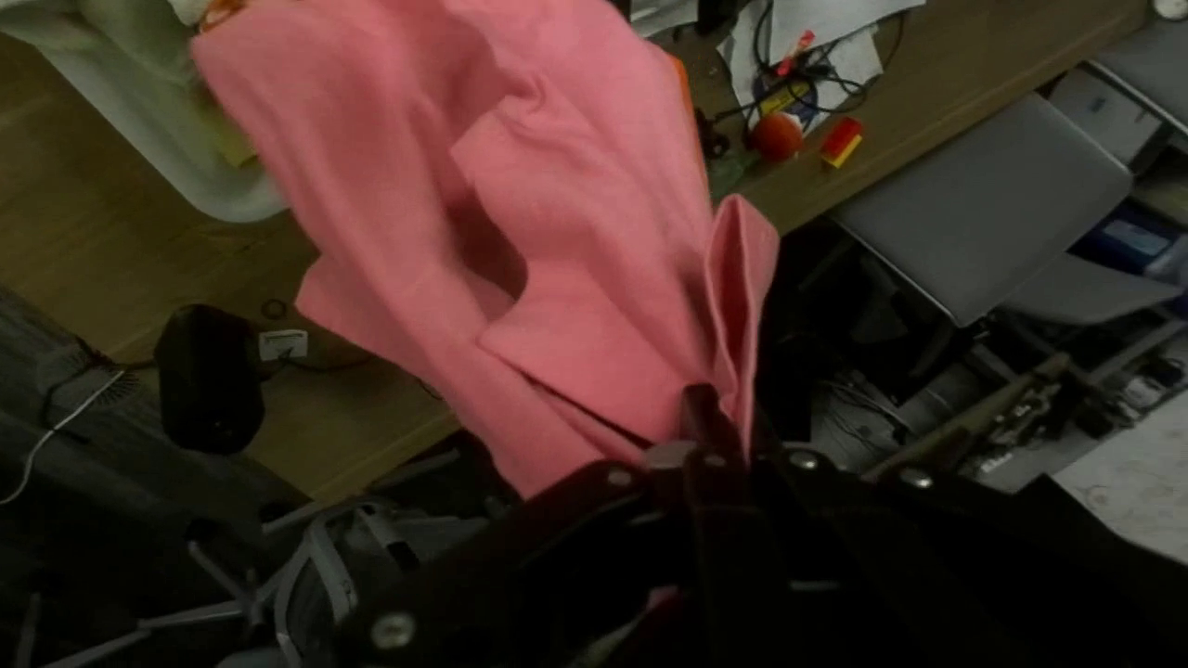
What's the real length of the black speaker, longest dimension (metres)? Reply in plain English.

End to end, the black speaker spans about 0.199 m.

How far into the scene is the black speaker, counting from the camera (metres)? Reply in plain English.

The image puts the black speaker at a depth of 0.855 m.

